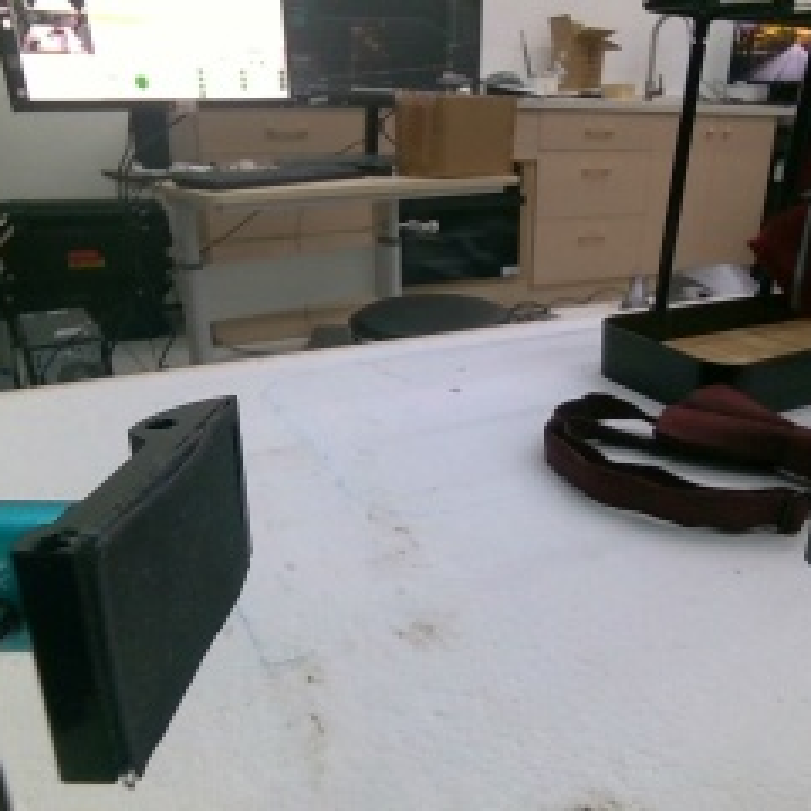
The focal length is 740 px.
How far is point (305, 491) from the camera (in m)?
0.284
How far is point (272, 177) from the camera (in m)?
1.459
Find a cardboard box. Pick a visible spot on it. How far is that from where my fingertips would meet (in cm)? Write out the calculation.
Where the fingertips would meet: at (519, 453), depth: about 11.4 cm
Cardboard box: at (454, 126), depth: about 161.6 cm
Ahead = object depth - fingertip depth = 161.6 - 11.4 = 150.2 cm
Right of the fingertips: about -1.5 cm
Down from the fingertips: about -62.2 cm
Distance = sqrt(ahead^2 + right^2 + down^2) = sqrt(150.2^2 + (-1.5)^2 + (-62.2)^2) = 162.6 cm
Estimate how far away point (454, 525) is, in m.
0.262
